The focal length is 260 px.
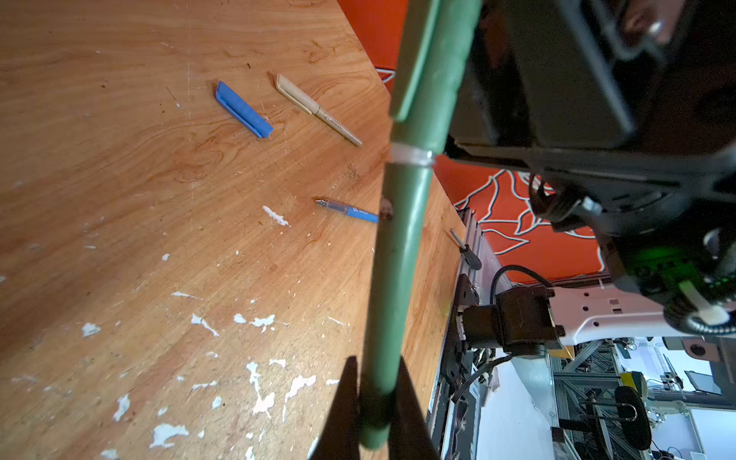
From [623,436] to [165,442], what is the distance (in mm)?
2497

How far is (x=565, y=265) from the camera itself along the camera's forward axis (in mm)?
659

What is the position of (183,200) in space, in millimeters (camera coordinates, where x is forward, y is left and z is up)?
(198, 147, 15)

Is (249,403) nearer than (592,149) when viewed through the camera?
No

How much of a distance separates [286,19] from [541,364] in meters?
0.946

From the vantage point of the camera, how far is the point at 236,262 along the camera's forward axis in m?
0.213

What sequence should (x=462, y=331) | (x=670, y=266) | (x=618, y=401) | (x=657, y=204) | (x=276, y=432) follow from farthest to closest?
(x=618, y=401) > (x=462, y=331) > (x=276, y=432) > (x=670, y=266) > (x=657, y=204)

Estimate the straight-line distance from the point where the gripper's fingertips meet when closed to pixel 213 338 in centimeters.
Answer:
15.1

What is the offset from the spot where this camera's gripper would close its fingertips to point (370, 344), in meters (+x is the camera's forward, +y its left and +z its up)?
(-0.028, 0.000, 0.021)

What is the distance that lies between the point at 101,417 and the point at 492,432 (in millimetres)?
506

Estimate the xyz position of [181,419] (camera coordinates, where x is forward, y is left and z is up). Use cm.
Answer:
(16.2, 12.1, -11.7)

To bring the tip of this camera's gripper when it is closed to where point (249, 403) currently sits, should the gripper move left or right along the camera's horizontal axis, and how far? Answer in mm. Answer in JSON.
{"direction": "left", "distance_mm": 91}

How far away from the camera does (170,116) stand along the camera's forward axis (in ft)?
0.684

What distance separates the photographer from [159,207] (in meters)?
0.186

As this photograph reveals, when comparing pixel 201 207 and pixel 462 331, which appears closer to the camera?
pixel 201 207

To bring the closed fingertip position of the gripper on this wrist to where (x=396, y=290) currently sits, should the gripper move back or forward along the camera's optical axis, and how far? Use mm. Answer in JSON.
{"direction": "back", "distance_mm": 33}

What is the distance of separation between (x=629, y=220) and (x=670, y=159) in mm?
92

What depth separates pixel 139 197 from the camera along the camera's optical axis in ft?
0.587

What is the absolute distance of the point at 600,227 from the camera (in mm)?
136

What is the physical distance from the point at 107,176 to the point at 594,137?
0.254m

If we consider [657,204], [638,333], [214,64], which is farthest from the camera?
[638,333]

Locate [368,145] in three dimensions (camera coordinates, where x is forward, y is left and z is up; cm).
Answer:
(40.8, 0.9, 11.2)

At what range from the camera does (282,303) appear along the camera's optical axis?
0.760 ft

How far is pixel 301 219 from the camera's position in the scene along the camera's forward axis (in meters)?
0.274

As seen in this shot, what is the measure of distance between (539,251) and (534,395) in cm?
32.5

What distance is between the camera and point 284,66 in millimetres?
322

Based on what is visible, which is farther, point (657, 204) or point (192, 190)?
point (192, 190)
